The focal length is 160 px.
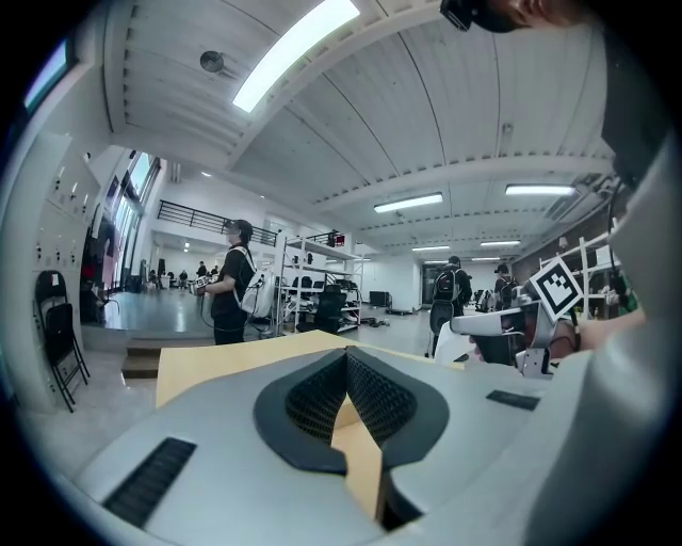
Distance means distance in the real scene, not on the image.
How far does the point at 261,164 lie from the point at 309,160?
30.71 inches

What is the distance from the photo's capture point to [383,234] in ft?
15.07

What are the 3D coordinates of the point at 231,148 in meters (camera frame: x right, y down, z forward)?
(-1.540, -1.714, 1.624)

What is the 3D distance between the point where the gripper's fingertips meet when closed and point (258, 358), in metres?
0.72

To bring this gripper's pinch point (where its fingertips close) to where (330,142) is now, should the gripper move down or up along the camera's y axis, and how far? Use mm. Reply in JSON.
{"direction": "up", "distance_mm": 1665}

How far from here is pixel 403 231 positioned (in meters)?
4.52

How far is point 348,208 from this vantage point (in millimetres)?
3425

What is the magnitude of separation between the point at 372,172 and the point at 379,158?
1.016 feet

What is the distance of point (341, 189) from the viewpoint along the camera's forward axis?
2704 mm

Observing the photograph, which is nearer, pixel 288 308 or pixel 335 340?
pixel 335 340

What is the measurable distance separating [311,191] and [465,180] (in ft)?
8.35

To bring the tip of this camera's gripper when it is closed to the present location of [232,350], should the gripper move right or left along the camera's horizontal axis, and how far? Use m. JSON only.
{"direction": "left", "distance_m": 0.540}

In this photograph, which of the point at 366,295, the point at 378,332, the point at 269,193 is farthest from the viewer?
the point at 366,295

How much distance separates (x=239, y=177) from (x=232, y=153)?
0.44 meters

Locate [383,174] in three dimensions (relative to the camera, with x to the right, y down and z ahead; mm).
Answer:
(611, -1509, 2203)

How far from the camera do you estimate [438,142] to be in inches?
56.66

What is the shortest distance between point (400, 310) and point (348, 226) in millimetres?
3563

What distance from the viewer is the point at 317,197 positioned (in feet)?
9.96

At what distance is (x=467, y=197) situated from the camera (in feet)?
7.99

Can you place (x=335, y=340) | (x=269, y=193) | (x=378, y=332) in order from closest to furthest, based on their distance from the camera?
(x=335, y=340), (x=269, y=193), (x=378, y=332)

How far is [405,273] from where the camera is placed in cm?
551.3

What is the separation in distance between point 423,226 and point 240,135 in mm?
4295

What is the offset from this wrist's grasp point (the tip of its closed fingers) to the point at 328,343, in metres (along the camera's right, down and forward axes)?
(-0.096, 0.382, 0.816)

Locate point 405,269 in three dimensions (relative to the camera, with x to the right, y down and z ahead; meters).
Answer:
(2.219, -0.116, 5.505)

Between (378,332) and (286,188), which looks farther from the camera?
(378,332)

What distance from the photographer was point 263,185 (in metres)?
2.35
